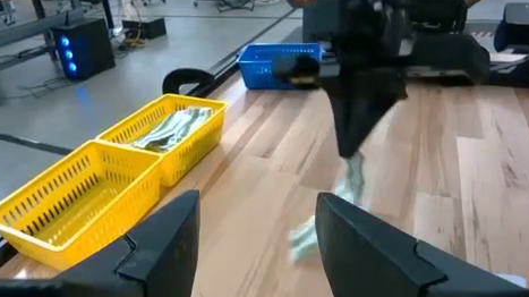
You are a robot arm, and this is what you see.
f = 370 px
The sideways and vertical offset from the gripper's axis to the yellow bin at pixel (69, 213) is 195 millimetres to the left and 156 millimetres down.
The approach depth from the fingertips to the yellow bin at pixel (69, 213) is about 275 millimetres.
